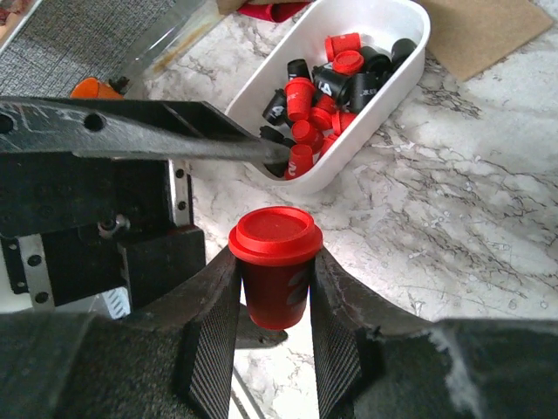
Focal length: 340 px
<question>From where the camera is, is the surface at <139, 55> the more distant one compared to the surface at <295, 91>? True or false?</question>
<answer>True.</answer>
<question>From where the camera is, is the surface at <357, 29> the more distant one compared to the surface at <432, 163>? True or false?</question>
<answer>True.</answer>
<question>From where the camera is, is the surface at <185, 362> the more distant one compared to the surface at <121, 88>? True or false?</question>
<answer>False.</answer>
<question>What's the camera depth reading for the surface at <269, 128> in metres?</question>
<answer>0.431 m.</answer>
